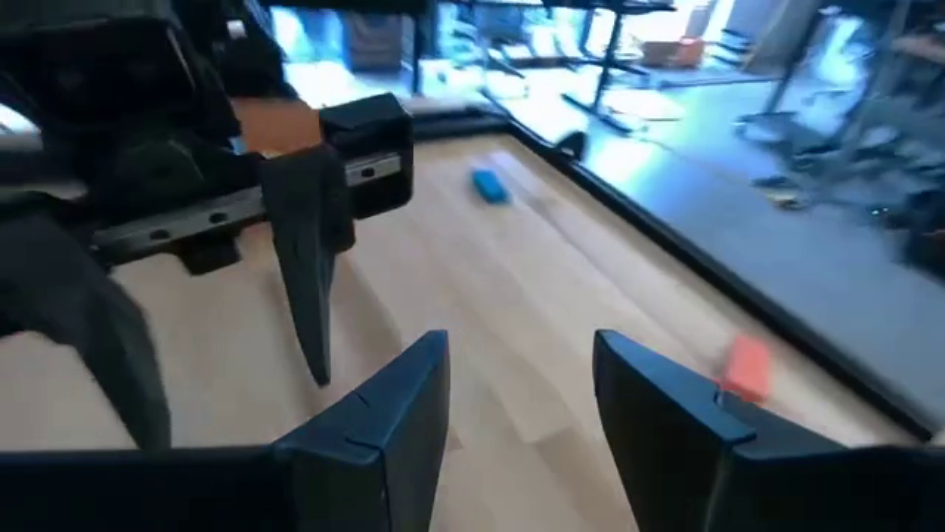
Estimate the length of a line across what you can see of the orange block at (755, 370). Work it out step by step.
True size: about 3.2 cm
Opposite edges: (729, 363), (770, 375)
Size in pixels = sqrt((770 - 729)^2 + (375 - 363)^2) = 43 px
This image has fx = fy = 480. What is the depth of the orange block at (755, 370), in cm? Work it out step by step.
Distance from the camera = focal length * true size / size in pixels = 480 * 3.2 / 43 = 35.7 cm
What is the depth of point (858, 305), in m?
1.985
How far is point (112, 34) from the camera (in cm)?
13.6
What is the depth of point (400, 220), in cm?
53.4
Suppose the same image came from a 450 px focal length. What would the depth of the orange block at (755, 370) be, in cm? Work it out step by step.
Distance from the camera = focal length * true size / size in pixels = 450 * 3.2 / 43 = 33.5 cm
